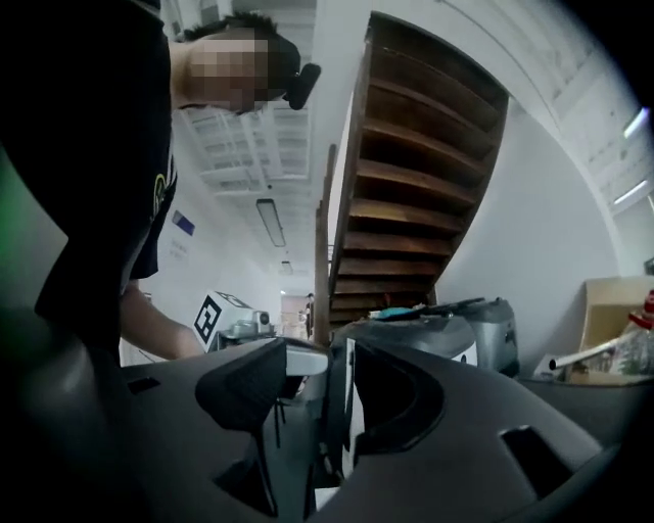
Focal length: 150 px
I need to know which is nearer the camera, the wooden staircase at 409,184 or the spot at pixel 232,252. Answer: wooden staircase at 409,184
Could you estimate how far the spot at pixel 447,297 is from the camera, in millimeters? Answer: 1471
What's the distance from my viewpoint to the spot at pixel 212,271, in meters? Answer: 1.531
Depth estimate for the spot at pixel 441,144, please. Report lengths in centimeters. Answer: 80.8
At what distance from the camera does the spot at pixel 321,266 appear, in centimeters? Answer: 167.5
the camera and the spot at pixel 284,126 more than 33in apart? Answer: yes
